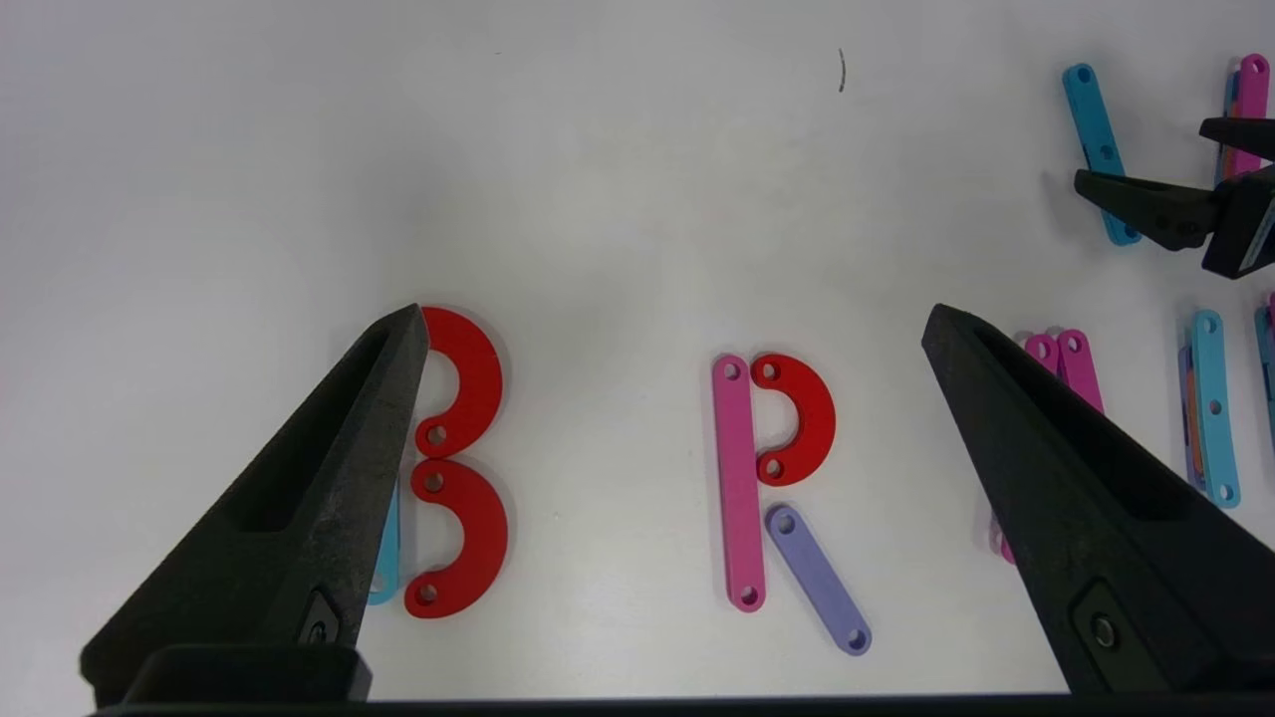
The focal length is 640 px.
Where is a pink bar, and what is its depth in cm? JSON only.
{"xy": [732, 389], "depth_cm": 33.5}
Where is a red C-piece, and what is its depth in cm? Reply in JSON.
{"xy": [781, 374], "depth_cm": 34.4}
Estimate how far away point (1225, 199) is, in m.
0.32
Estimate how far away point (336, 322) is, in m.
0.31
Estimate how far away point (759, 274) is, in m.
0.35
